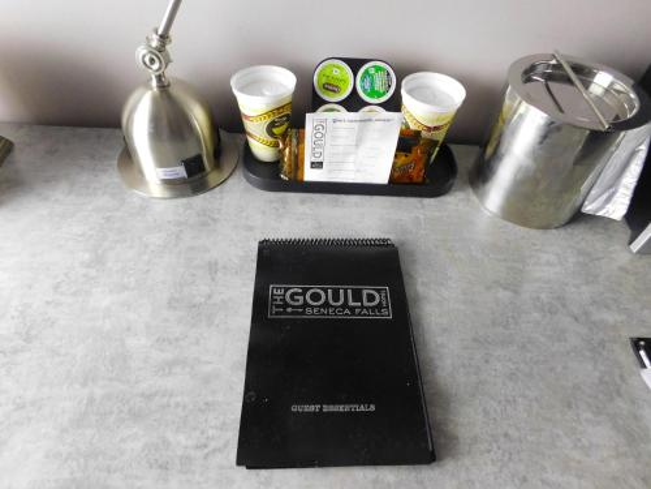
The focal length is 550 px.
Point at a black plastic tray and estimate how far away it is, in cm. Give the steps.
Position in the image: (429, 191)
Endpoints: (246, 177), (452, 180)
Size in the image = sqrt((452 - 246)^2 + (180 - 177)^2) = 206 px
True size: about 24.8 cm
Distance from the camera = focal length * true size / size in the image = 550 * 24.8 / 206 = 66.2 cm
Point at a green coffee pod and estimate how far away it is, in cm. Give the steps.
Position in the image: (333, 80)
Endpoints: (330, 59), (336, 101)
Size in the image = sqrt((336 - 330)^2 + (101 - 59)^2) = 42 px
True size: about 4.9 cm
Distance from the camera = focal length * true size / size in the image = 550 * 4.9 / 42 = 64.2 cm
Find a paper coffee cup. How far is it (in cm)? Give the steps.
Position in the image: (264, 106)
Endpoints: (262, 65), (267, 161)
Size in the image = sqrt((267 - 262)^2 + (161 - 65)^2) = 96 px
True size: about 10.7 cm
Distance from the camera = focal length * true size / size in the image = 550 * 10.7 / 96 = 61.3 cm
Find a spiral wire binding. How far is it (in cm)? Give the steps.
Position in the image: (330, 241)
Endpoints: (261, 241), (392, 241)
Size in the image = 392 - 261 = 131 px
True size: about 14.3 cm
Distance from the camera = focal length * true size / size in the image = 550 * 14.3 / 131 = 60.0 cm
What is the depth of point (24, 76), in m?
0.68
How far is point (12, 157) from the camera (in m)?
0.68
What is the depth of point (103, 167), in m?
0.67
